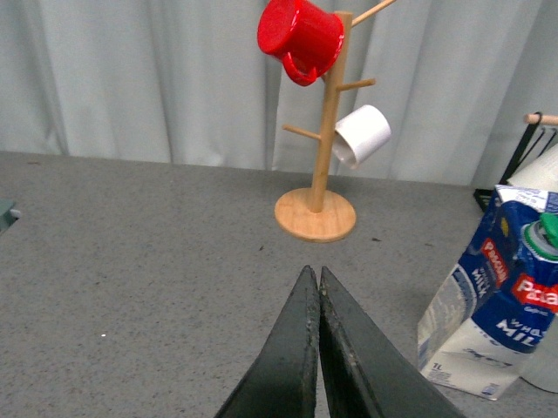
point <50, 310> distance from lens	15.4in
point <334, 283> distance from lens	3.5in
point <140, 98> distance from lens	23.8in
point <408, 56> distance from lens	21.1in
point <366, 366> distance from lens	2.5in
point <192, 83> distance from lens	23.4in
